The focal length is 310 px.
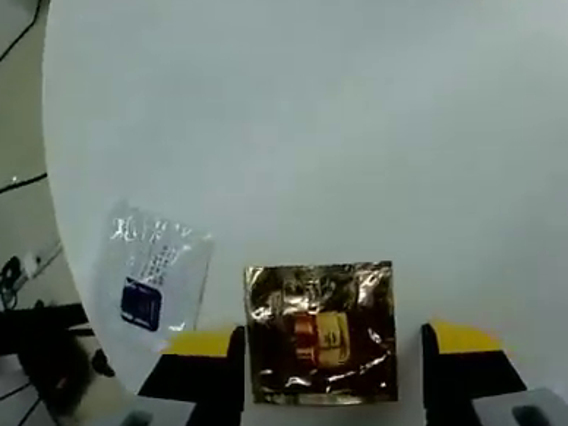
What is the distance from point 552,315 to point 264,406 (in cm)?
15.2

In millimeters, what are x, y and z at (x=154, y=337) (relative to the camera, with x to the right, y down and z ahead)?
(-67, 63, 138)

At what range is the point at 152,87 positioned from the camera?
0.160 m

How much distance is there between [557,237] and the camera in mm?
114

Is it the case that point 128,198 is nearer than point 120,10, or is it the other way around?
point 128,198

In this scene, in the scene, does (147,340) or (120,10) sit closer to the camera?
(147,340)

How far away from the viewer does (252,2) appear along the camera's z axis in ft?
0.524

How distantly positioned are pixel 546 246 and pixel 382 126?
0.107 meters

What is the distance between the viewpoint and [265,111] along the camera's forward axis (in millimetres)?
146

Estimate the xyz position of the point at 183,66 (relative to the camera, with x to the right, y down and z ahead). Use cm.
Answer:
(-6.1, -8.2, 15.9)

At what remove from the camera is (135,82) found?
16.3cm

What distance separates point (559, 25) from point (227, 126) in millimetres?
249

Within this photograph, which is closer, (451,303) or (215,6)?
(451,303)

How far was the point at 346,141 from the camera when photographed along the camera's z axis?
0.452 feet

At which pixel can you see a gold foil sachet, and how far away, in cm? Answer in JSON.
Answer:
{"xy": [322, 331], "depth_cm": 12.7}

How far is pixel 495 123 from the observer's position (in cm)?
12.7

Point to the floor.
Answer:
[8,131]

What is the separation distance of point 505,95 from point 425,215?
0.285 feet

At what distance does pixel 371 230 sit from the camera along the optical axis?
0.130 meters

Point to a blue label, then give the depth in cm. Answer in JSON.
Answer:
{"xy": [141, 305], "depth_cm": 14.1}
